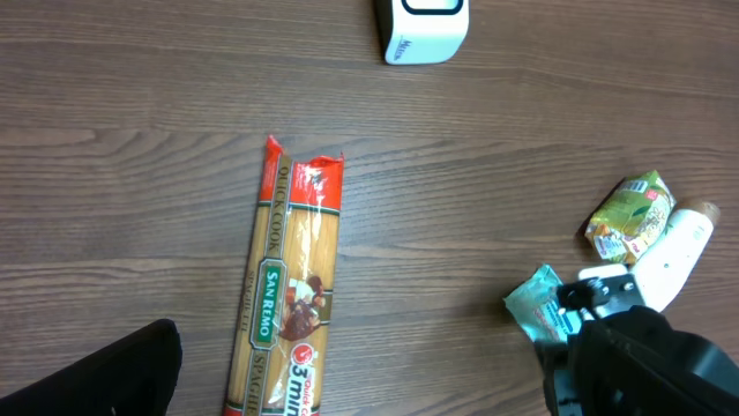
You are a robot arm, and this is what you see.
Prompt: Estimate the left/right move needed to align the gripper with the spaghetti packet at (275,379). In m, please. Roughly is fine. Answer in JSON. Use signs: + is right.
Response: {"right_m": -0.08}

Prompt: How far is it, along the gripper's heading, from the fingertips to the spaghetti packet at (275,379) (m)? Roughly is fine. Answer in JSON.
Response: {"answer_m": 0.16}

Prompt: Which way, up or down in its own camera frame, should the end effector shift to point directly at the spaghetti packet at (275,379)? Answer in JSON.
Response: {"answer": "down"}

